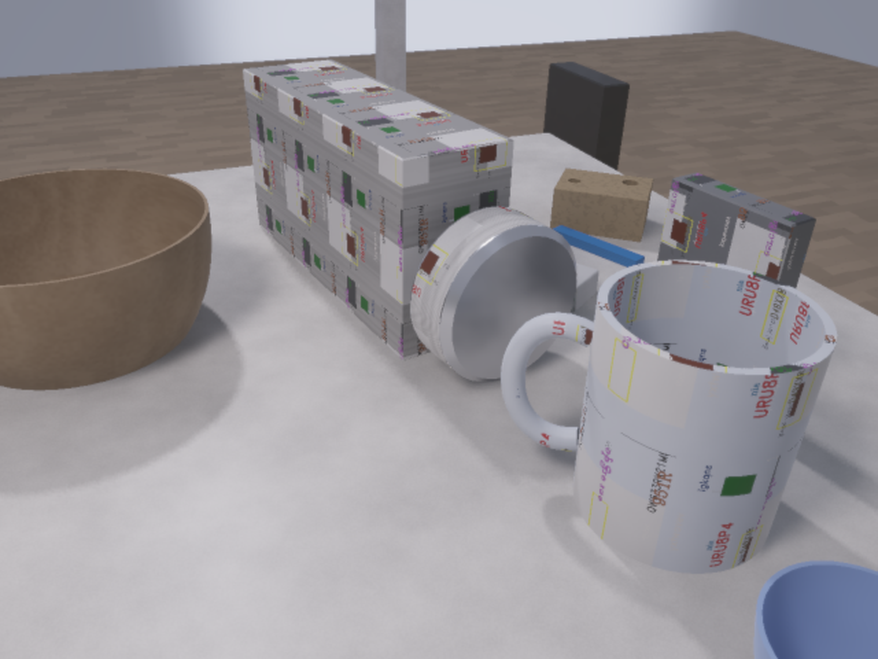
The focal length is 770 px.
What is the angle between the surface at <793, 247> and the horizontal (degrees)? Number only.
89
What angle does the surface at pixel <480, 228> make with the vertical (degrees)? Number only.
72
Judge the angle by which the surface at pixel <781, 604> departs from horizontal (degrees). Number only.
78
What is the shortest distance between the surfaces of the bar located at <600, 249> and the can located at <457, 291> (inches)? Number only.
4.6
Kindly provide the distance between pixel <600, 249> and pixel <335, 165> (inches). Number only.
7.9
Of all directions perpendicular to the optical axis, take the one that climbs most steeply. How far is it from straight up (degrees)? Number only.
31
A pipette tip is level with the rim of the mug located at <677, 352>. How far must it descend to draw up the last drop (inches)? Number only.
3.5
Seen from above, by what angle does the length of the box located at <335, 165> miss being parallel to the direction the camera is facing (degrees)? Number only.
33
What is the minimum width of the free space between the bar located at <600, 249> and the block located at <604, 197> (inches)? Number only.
0.2
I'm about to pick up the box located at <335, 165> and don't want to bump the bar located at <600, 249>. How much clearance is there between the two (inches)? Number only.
4.3
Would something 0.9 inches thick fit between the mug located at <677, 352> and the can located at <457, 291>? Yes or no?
Yes
